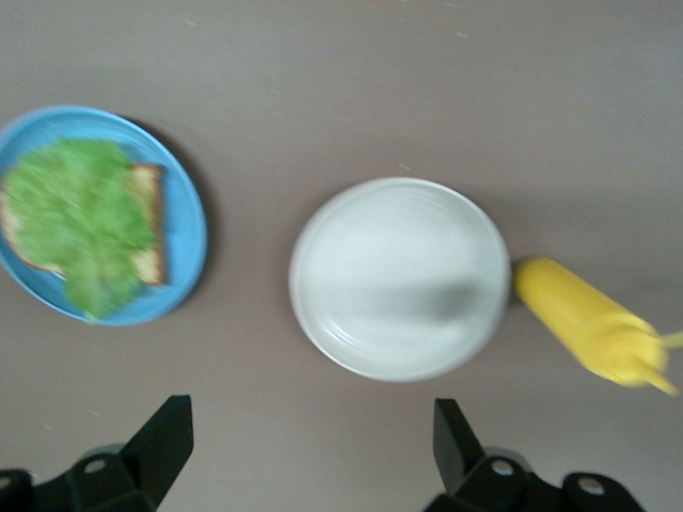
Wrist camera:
Question: If the gripper drifted off the lettuce and ended up over the yellow squeeze bottle at x=613, y=341, which way did it drift, right or left?
Answer: right

Question: Which appears later when sweeping across the photo from left to right, the yellow squeeze bottle at x=613, y=341 or the lettuce?
Answer: the yellow squeeze bottle

Question: Would the blue plate at x=38, y=127 be cut away before the middle if you cropped the photo bit by bit from its right side?
Answer: no

